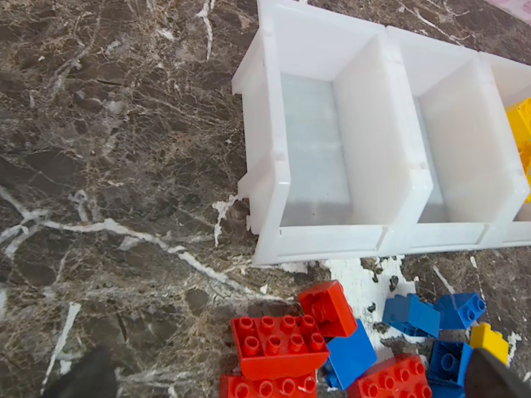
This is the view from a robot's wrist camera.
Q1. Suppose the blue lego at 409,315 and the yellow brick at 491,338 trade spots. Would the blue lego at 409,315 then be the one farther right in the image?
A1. yes

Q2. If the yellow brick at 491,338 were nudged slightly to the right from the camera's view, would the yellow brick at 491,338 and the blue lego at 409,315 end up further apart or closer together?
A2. further apart

